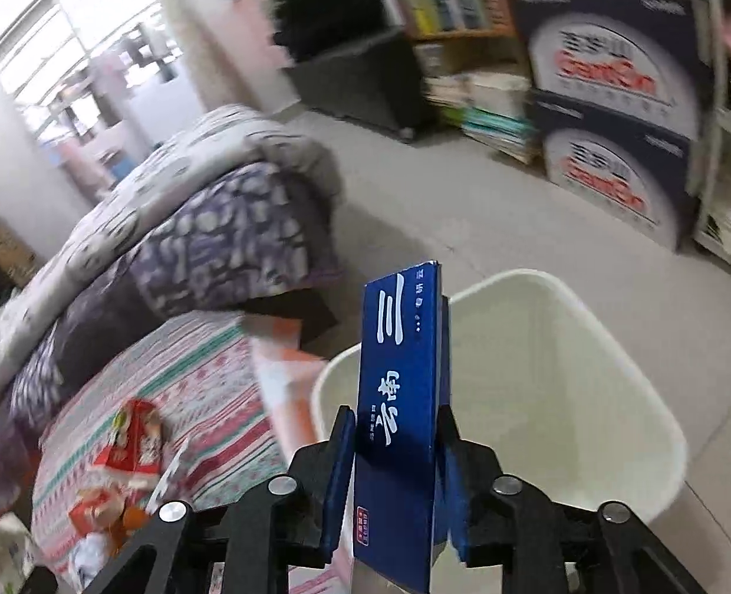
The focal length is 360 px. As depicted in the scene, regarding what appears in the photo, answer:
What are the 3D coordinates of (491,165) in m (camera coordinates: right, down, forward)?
(0.333, -0.362, 0.898)

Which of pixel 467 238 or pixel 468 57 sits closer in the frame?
pixel 467 238

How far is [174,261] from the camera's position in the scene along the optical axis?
50.2 cm

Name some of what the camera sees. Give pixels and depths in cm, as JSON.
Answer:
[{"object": "white bin", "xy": [561, 291], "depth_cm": 25.3}, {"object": "flat blue box", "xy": [399, 415], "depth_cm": 10.4}]

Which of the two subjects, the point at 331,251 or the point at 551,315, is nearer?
the point at 551,315

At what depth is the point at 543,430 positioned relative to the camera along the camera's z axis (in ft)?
1.280

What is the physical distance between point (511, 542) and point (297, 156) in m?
0.638

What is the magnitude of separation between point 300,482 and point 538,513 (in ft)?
0.178

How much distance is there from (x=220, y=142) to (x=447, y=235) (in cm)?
50.4

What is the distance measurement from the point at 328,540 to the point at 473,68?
1141mm

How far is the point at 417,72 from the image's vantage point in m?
0.992

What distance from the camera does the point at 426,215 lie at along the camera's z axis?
857 mm

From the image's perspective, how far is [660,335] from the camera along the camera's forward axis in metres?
0.426

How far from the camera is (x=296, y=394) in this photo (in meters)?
0.305

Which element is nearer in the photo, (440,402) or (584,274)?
(440,402)

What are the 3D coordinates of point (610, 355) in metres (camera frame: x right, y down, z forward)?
(0.168, 0.037, 0.206)

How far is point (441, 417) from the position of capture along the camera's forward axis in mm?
99

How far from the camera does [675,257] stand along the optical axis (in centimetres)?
48.9
